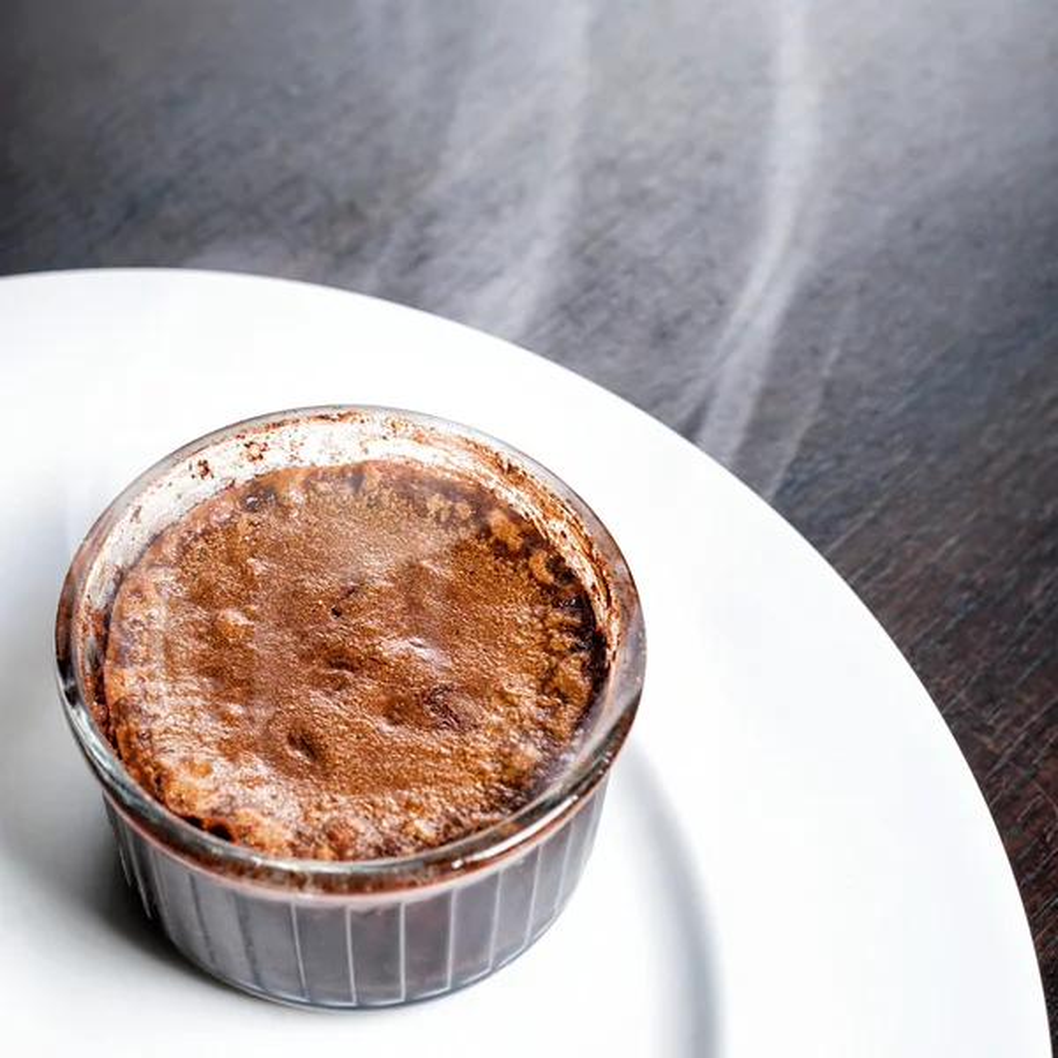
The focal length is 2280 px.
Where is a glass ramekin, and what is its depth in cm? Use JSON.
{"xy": [358, 898], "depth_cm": 31.8}
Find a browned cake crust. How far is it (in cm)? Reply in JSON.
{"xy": [348, 663], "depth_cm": 35.3}
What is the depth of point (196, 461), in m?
0.371
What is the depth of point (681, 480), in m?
0.400
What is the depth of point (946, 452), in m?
0.455
